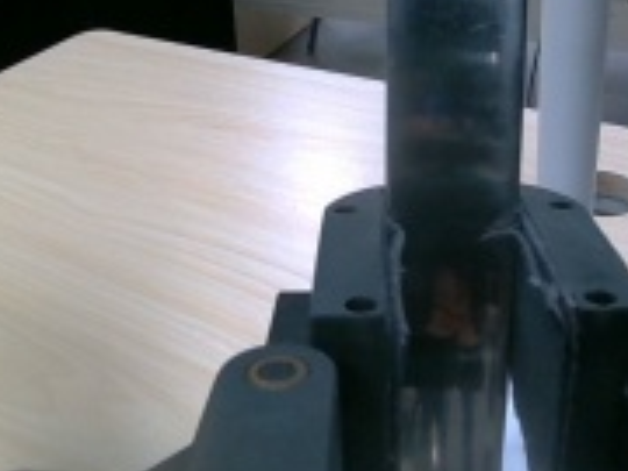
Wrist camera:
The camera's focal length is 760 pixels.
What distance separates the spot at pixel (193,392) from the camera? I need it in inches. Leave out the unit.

14.7

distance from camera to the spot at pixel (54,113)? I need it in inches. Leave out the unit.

25.0

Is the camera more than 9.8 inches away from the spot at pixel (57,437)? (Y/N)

Y

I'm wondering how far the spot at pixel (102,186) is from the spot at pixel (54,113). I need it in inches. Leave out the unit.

5.5

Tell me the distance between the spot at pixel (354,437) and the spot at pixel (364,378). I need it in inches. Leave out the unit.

0.3

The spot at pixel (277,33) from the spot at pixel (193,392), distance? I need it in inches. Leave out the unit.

76.5

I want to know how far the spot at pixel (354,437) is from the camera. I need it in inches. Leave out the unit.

3.1

